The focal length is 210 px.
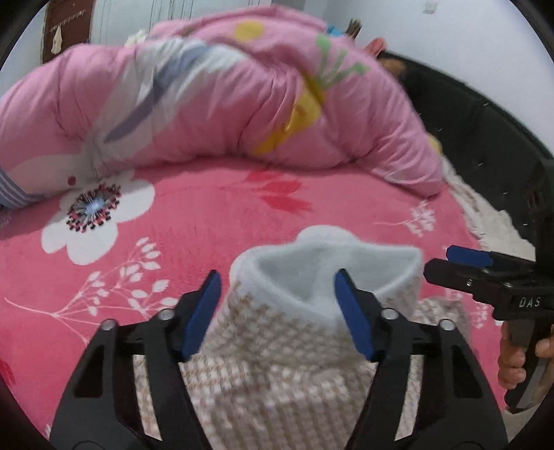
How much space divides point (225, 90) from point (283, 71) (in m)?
0.104

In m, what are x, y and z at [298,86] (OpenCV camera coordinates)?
(0.034, -0.226, 0.304)

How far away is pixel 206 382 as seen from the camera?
13.0cm

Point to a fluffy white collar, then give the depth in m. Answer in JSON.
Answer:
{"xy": [322, 267], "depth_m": 0.177}

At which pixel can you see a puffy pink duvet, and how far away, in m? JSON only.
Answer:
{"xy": [225, 104], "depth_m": 0.298}

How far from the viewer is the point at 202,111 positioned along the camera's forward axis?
0.297 meters

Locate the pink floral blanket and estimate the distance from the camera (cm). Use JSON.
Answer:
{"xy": [194, 215], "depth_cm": 29.7}

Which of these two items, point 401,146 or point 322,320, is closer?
point 322,320

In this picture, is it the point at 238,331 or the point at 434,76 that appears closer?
the point at 238,331

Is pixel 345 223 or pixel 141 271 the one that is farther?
pixel 345 223

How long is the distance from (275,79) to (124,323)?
0.404 meters

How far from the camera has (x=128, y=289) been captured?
201mm

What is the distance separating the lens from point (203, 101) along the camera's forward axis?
0.286 metres

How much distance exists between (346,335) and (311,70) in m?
0.380

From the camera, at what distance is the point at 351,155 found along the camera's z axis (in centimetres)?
47.5

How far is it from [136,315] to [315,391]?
20.0cm

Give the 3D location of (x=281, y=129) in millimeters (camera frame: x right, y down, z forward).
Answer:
(5, -160, 346)

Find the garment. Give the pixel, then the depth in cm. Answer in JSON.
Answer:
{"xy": [277, 363], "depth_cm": 15.1}

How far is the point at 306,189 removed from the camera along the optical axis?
1.267ft

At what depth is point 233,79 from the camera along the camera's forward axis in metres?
0.277

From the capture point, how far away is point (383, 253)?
180 millimetres
